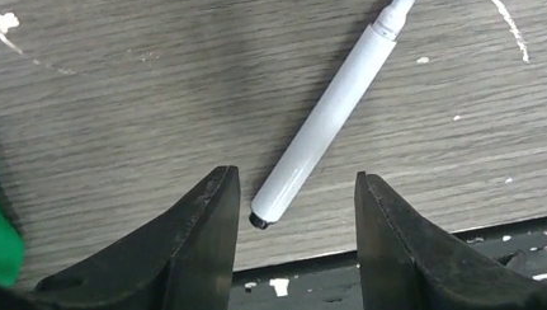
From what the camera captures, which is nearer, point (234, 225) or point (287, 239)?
point (234, 225)

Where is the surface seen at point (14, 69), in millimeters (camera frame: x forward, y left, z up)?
(148, 69, 23)

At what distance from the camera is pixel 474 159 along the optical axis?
171mm

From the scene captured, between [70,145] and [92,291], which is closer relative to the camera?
[92,291]

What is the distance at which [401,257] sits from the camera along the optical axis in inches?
3.37

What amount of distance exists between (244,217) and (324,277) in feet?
0.13

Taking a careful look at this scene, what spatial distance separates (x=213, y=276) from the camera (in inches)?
4.27

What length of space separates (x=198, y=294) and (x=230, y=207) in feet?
0.13

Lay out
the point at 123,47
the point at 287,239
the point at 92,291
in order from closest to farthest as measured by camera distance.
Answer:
the point at 92,291
the point at 123,47
the point at 287,239

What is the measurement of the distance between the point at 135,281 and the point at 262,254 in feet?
0.38

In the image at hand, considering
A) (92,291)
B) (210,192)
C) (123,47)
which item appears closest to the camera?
(92,291)

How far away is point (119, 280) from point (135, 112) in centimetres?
8.8

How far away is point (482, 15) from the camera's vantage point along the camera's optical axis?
0.473 ft

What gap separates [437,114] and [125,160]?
9.4 cm

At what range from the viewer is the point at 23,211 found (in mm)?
174

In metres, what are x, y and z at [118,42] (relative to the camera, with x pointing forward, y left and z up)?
(0.145, 0.041, 0.030)

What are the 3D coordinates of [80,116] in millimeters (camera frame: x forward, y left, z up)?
(157, 54, 11)

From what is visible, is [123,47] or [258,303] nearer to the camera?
[123,47]

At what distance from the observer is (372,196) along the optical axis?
11.8 centimetres

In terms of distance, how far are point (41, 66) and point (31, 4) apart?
0.056 feet

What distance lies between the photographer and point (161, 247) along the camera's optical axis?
0.304 feet

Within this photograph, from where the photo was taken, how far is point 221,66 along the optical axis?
15.0 centimetres

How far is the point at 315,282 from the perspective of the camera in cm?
19.7
